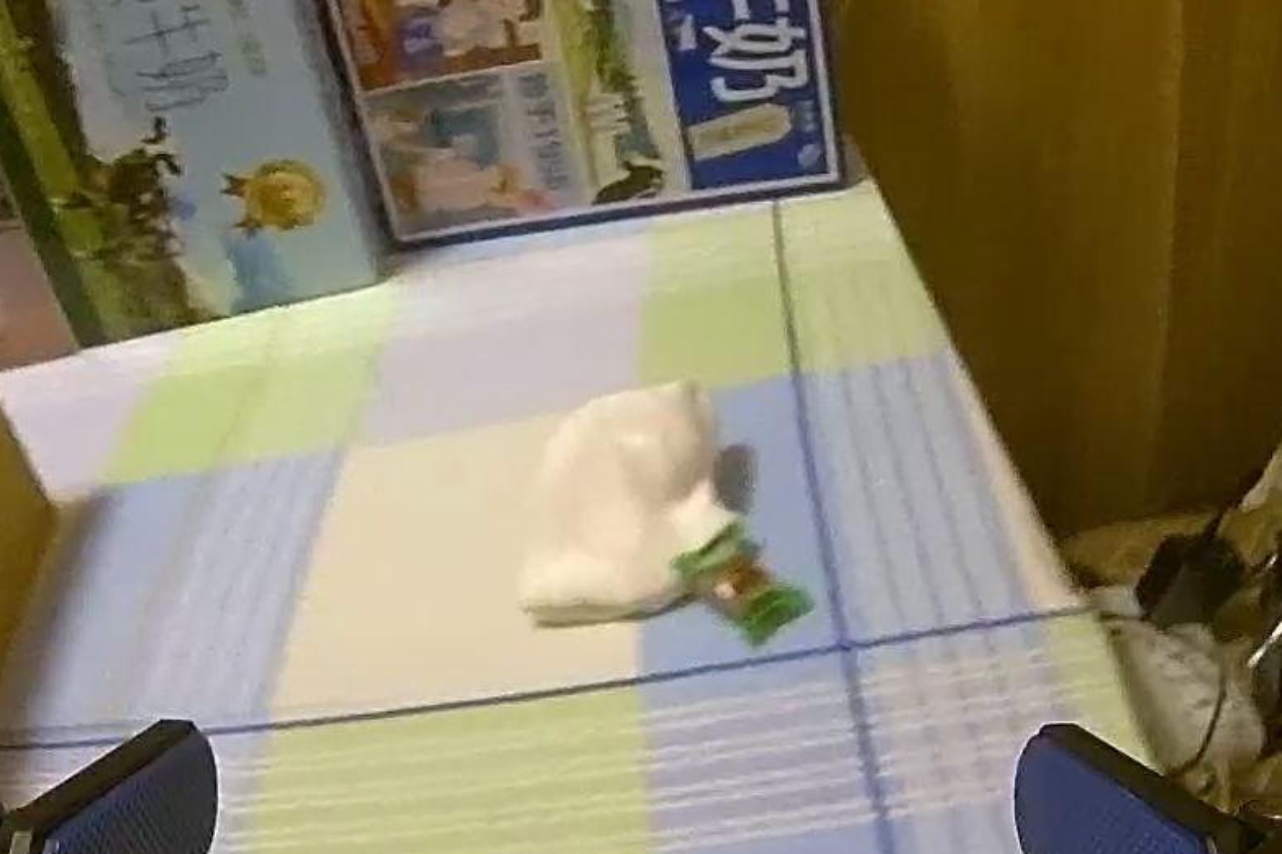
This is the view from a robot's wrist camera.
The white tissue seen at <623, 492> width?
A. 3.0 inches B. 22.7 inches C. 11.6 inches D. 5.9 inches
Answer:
A.
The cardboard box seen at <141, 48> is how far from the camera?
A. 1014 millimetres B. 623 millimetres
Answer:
B.
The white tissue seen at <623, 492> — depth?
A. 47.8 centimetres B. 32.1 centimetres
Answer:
A.
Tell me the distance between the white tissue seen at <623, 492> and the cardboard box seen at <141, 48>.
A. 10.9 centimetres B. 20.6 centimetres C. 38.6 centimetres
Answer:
C.
